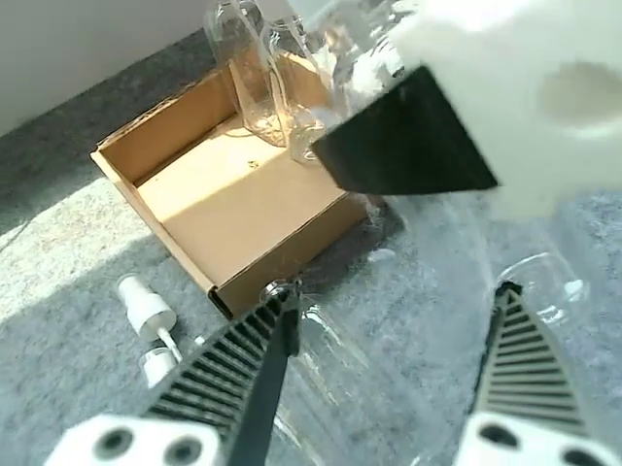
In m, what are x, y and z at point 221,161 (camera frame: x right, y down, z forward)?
(-0.066, -0.053, 0.325)

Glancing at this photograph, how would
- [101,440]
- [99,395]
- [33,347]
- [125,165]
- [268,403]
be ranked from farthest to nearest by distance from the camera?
[125,165], [33,347], [99,395], [268,403], [101,440]

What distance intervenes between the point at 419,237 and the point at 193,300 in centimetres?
14.2

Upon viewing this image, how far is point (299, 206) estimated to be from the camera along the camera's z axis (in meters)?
0.291

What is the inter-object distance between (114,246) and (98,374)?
88 mm

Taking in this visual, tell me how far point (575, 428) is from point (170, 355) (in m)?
0.205

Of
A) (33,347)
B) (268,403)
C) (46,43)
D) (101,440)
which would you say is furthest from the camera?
(46,43)

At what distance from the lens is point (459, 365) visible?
0.730 ft

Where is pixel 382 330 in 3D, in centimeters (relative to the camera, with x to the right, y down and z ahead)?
(3.9, 5.3, 23.8)

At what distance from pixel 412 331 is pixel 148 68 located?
13.28 inches

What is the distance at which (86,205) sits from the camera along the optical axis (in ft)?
1.069

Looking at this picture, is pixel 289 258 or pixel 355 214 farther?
pixel 355 214

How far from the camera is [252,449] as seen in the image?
3.58 inches

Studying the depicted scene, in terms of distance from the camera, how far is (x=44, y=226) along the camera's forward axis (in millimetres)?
321

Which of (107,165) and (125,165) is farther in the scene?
(125,165)

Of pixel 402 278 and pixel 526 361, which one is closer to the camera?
pixel 526 361

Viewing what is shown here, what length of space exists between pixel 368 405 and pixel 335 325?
45 mm

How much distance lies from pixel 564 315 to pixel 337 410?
0.126 m

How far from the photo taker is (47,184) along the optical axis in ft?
1.130

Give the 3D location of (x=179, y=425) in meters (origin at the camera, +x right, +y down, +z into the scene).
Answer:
(-0.024, 0.035, 0.079)

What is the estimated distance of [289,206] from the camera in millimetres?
293

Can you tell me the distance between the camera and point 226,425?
0.275ft

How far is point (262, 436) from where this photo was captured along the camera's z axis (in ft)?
0.327
